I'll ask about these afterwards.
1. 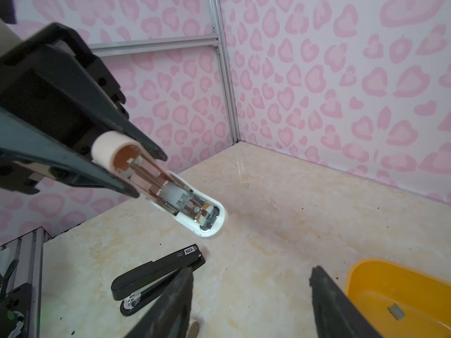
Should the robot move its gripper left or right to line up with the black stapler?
left
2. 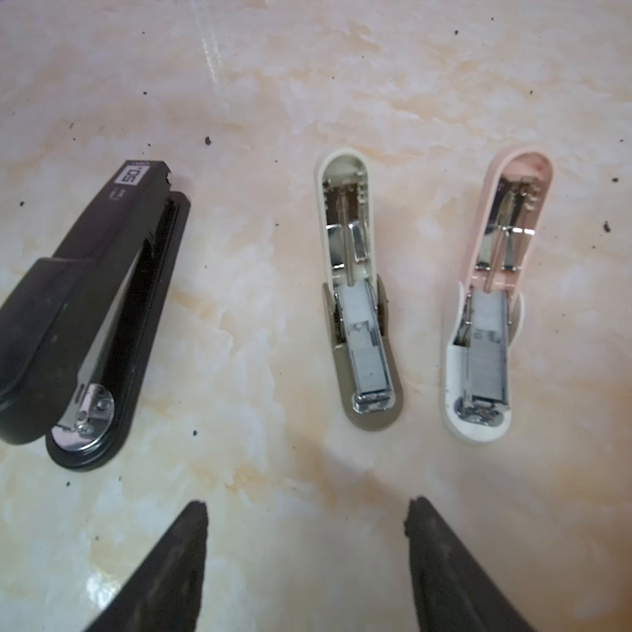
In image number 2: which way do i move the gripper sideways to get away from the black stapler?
right
